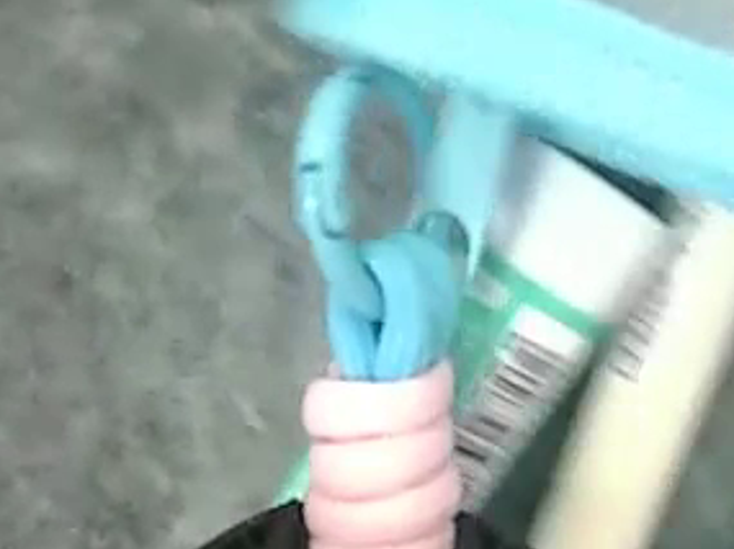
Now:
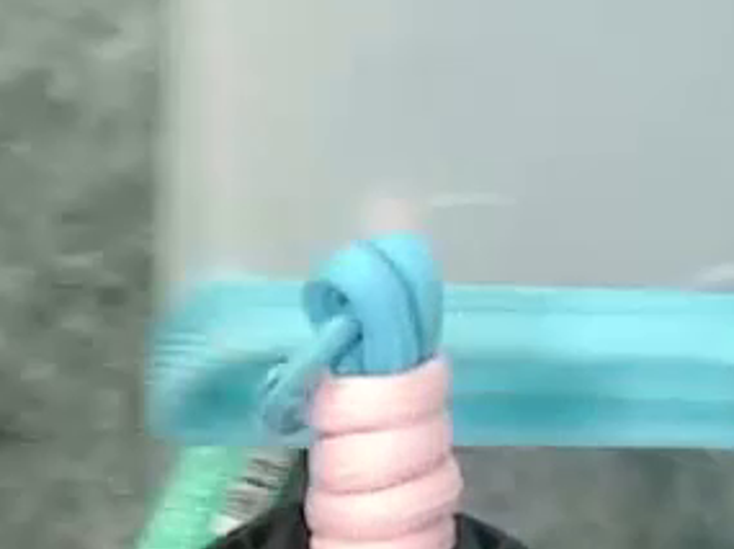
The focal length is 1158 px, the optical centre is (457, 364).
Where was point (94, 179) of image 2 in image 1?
out of view
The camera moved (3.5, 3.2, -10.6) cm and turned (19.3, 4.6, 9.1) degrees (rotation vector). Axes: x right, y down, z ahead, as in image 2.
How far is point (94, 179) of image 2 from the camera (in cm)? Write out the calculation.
In image 1: out of view, so can't triangulate
Depth ~ 23.6 cm
